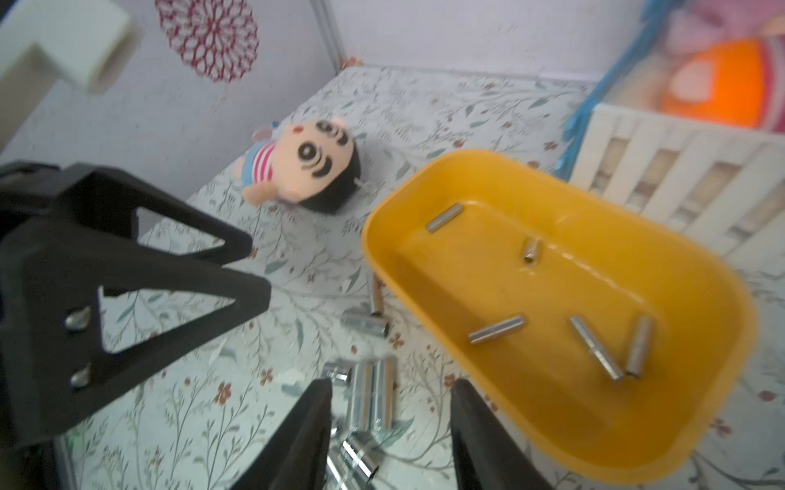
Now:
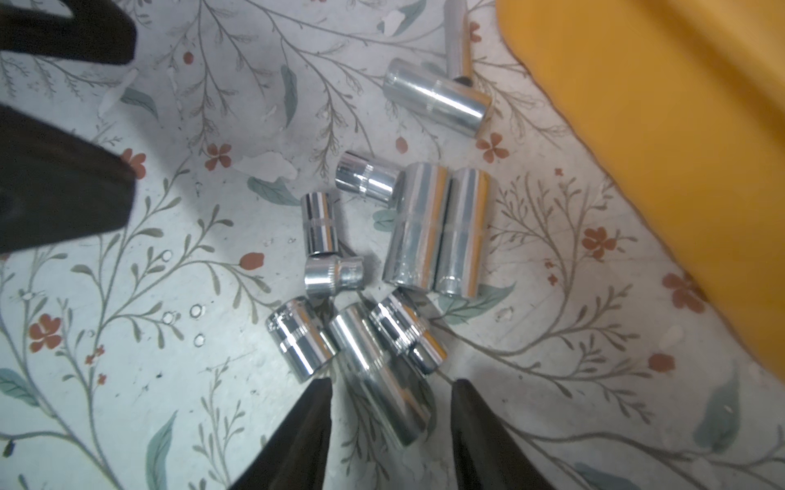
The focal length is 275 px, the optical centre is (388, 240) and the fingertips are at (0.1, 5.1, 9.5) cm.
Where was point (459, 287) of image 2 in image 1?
[379, 425]
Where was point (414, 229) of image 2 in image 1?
[356, 399]
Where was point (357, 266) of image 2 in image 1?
[335, 424]
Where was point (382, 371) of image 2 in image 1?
[349, 481]
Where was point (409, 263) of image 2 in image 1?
[356, 418]
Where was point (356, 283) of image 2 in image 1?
[335, 434]
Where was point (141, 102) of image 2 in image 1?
[228, 354]
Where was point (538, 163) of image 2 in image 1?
[418, 344]
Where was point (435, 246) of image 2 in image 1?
[368, 405]
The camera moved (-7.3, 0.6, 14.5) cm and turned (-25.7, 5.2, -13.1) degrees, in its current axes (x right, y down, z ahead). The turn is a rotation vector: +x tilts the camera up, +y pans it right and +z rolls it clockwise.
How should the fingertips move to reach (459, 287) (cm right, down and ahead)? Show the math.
Same point in image 1: (379, 425)
Lens distortion: small
Corrected for the turn = (379, 425) rotated by (25.7, -5.2, 13.1) degrees = (334, 274)
Parallax in x = 334 − 459 = -125 px
Pixels from centre = 334 − 388 = -54 px
Depth = (focal length × move right − pixels from centre × move ahead) ÷ parallax = (275 × (-7.3) − (-54) × 14.5) ÷ (-125) = (-2007.5 − (-783)) ÷ (-125) = -1224.5 ÷ (-125) = 9.8 cm
Right of the camera = (x − centre x) × depth ÷ focal length = (459 − 388) × 9.8 ÷ 275 = 2.5 cm
Down from the camera = (y − centre y) × depth ÷ focal length = (287 − 240) × 9.8 ÷ 275 = 1.7 cm
From the fingertips = (right, down, depth) − fingertips = (2.5, 1.7, 9.8) − (0.1, 5.1, 9.5) = (2.4, -3.4, 0.3) cm
Between the fingers? no
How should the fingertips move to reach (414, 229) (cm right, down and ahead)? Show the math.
Same point in image 1: (356, 399)
Lens distortion: small
Corrected for the turn = (356, 399) rotated by (25.7, -5.2, 13.1) degrees = (318, 251)
Parallax in x = 318 − 414 = -96 px
Pixels from centre = 318 − 388 = -70 px
Depth = (focal length × move right − pixels from centre × move ahead) ÷ parallax = (275 × (-7.3) − (-70) × 14.5) ÷ (-96) = (-2007.5 − (-1015)) ÷ (-96) = -992.5 ÷ (-96) = 10.3 cm
Right of the camera = (x − centre x) × depth ÷ focal length = (414 − 388) × 10.3 ÷ 275 = 1.0 cm
Down from the camera = (y − centre y) × depth ÷ focal length = (229 − 240) × 10.3 ÷ 275 = -0.4 cm
From the fingertips = (right, down, depth) − fingertips = (1.0, -0.4, 10.3) − (0.1, 5.1, 9.5) = (0.9, -5.5, 0.8) cm
Between the fingers? no
